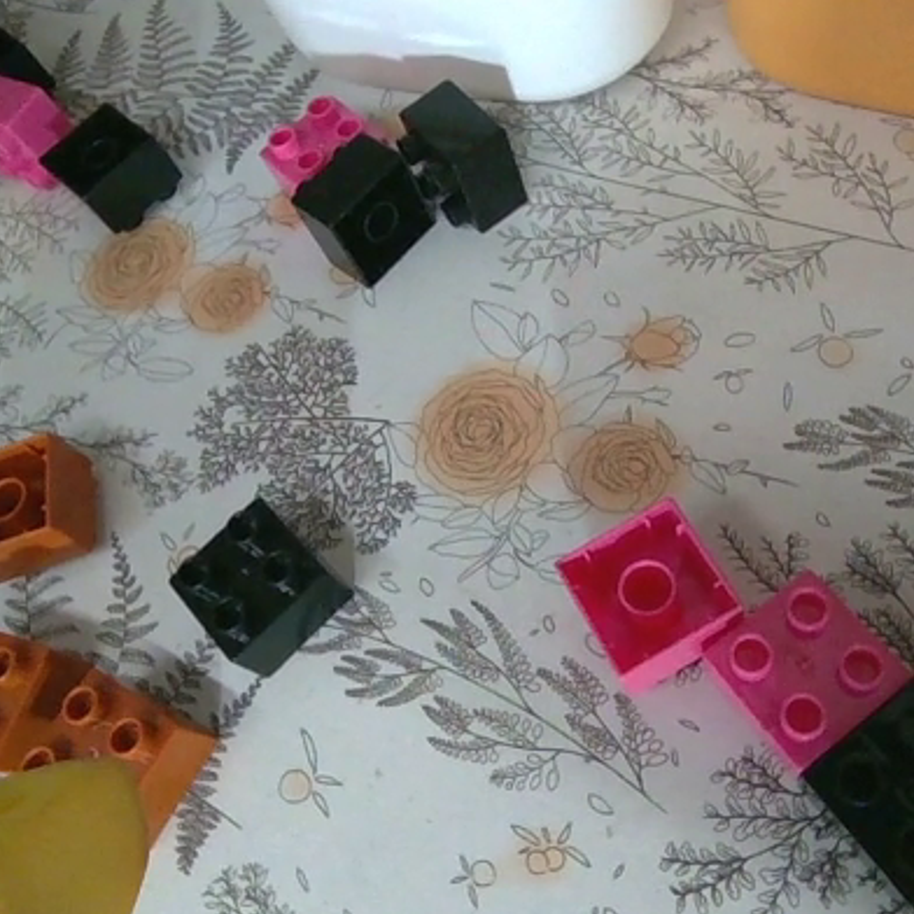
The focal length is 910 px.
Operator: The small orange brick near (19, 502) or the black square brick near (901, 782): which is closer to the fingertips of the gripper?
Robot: black square brick
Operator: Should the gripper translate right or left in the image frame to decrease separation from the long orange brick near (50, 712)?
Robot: left
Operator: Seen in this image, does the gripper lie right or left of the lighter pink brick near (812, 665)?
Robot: left
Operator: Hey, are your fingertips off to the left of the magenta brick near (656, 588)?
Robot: yep
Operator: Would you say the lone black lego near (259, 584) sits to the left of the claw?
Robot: yep
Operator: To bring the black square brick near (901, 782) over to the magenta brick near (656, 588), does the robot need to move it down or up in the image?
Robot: up
